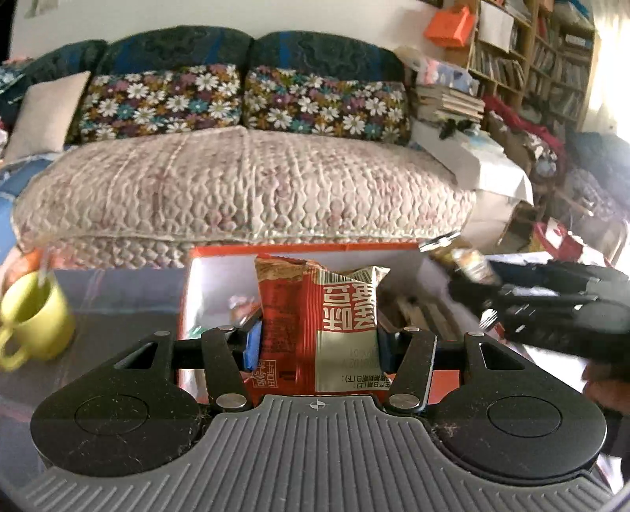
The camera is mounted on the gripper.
sensor-to-point (439, 137) distance (mm): 1100
point (430, 116) observed depth (mm): 1184
point (369, 206) observed depth (mm): 810
